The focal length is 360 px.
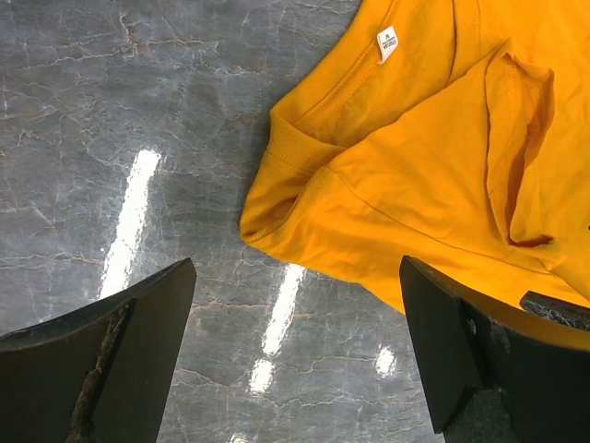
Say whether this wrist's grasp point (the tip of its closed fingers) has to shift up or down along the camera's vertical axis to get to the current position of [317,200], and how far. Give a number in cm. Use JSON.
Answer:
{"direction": "up", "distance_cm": 3.1}

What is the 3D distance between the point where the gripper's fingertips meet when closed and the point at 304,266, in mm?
73

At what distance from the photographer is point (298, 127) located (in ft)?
0.695

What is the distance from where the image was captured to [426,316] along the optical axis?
121 mm

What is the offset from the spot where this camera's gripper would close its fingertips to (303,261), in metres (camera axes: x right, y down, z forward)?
(0.004, 0.005, 0.070)

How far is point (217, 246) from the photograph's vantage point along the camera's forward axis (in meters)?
0.218

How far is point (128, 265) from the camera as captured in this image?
208mm

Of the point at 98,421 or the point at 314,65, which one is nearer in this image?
the point at 98,421

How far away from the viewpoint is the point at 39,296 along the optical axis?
0.198 meters

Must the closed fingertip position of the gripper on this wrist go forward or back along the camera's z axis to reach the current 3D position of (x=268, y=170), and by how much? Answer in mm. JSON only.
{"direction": "forward", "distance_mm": 58}

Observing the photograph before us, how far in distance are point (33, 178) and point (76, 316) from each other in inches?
5.47

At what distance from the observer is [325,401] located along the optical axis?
0.255 m

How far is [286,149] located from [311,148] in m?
0.014

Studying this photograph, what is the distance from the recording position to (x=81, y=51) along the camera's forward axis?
0.605ft

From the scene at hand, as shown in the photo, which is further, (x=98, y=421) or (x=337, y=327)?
(x=337, y=327)

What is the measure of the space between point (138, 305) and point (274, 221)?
120 mm

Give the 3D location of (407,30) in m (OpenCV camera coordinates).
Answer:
(0.066, -0.118, 0.220)

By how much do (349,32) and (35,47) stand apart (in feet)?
0.548

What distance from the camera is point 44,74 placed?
182mm

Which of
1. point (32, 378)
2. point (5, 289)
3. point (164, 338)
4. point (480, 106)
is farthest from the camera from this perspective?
point (480, 106)

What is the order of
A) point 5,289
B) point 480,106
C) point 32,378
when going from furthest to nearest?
point 480,106, point 5,289, point 32,378

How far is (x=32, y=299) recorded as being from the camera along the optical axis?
0.649 ft

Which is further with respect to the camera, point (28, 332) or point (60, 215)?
point (60, 215)

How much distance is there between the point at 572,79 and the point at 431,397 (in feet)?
0.869

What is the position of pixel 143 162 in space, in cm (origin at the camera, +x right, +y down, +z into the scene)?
(-8.7, -3.4, 20.1)

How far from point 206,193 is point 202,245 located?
0.032 m

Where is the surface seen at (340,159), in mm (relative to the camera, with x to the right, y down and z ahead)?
(23, -37, 208)
